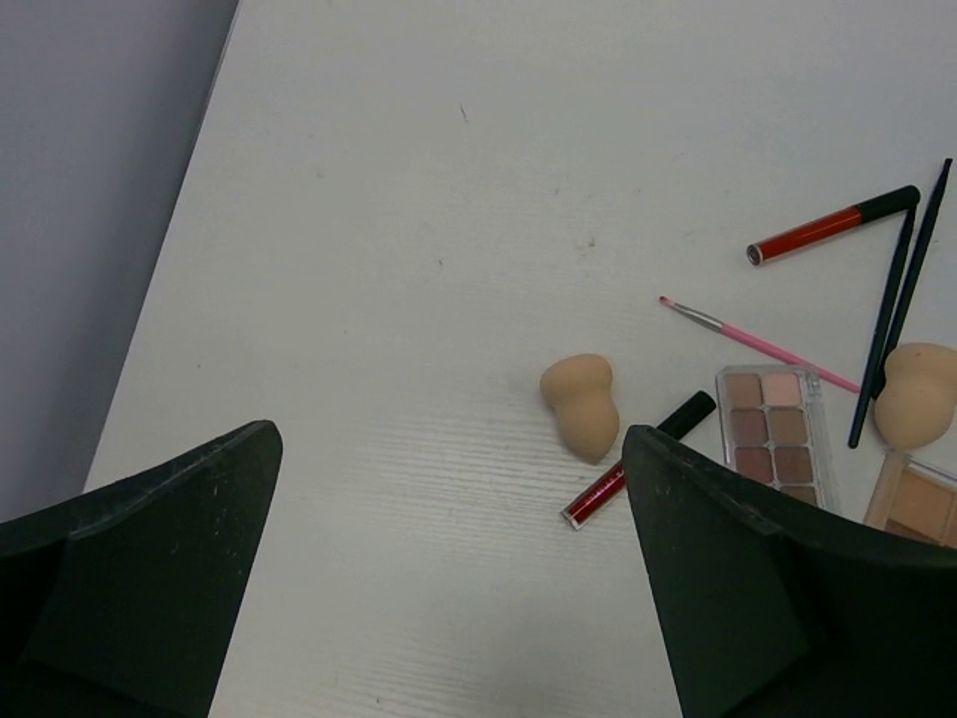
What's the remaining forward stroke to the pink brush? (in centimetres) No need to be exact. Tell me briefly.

Roughly 16 centimetres ahead of the tips.

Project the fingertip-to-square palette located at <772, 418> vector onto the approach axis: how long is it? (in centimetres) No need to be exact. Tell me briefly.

10 centimetres more.

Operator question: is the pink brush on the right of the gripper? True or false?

true

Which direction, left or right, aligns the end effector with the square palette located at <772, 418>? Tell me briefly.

Right, judging by the image.

